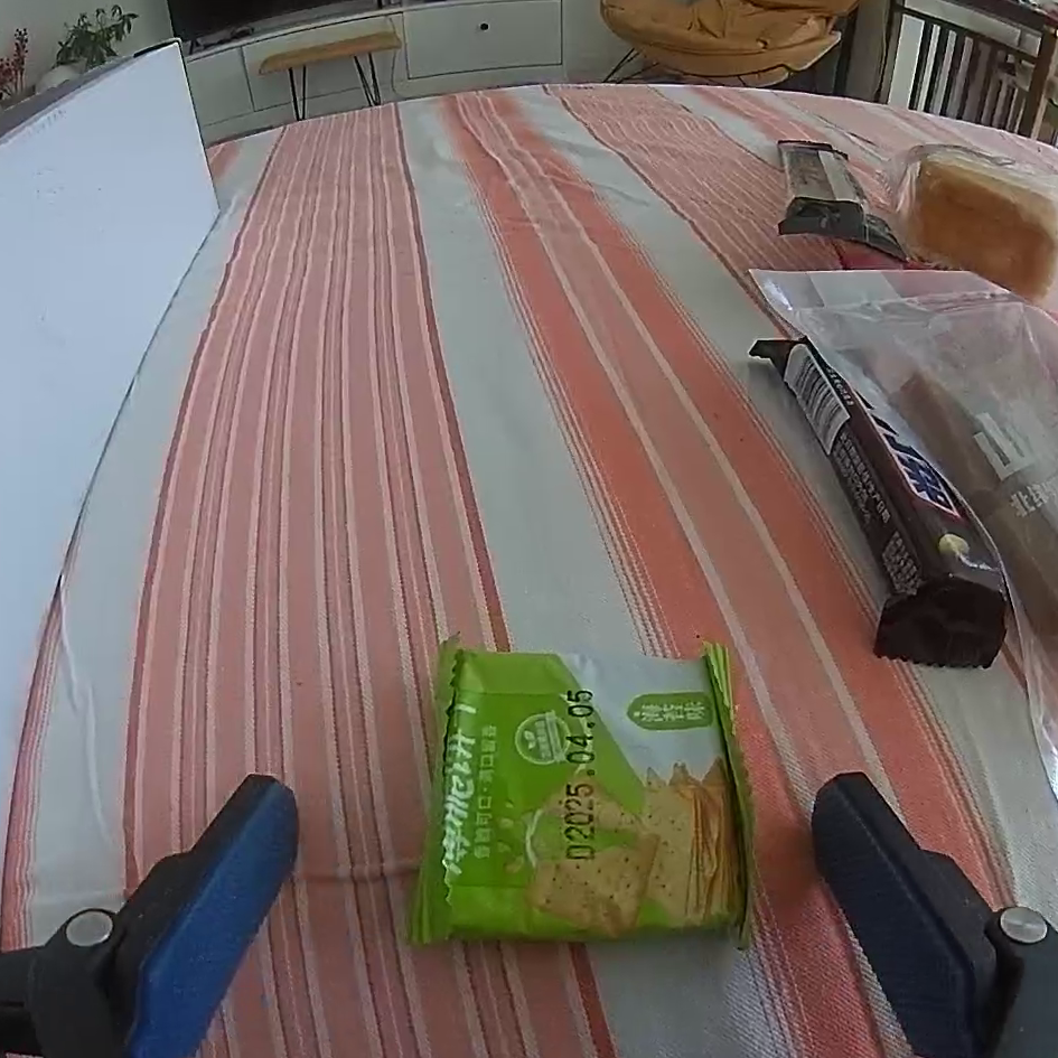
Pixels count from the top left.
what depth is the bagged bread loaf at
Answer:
Approx. 204 millimeters
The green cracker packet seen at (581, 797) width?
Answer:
Approx. 51 millimeters
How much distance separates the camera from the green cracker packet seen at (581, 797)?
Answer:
Approx. 106 millimeters
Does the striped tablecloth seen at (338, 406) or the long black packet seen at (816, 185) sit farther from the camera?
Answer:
The long black packet
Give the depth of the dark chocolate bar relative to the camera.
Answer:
Approx. 136 millimeters
